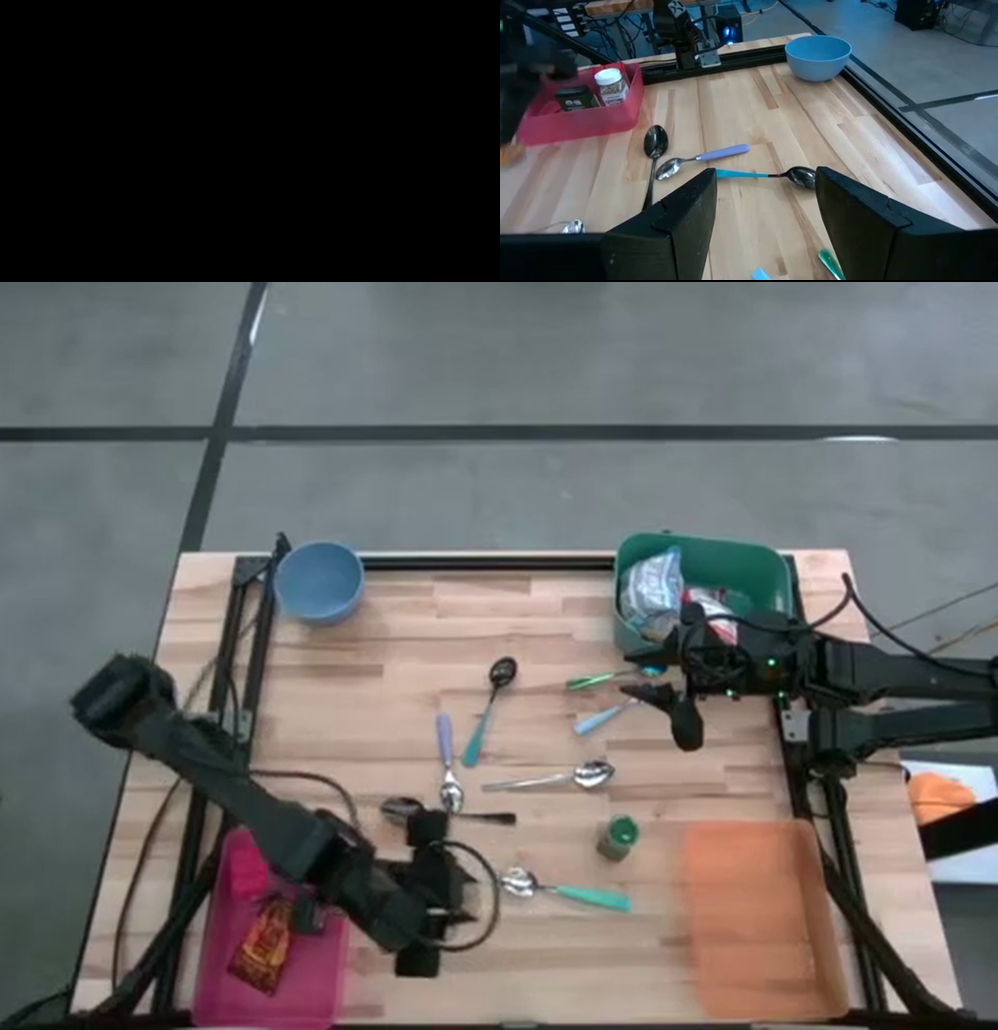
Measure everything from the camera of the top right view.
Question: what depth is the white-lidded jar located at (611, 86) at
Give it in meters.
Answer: 0.472m.

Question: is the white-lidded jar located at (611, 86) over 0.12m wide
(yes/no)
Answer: No.

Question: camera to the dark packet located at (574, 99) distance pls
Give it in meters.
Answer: 0.485m.

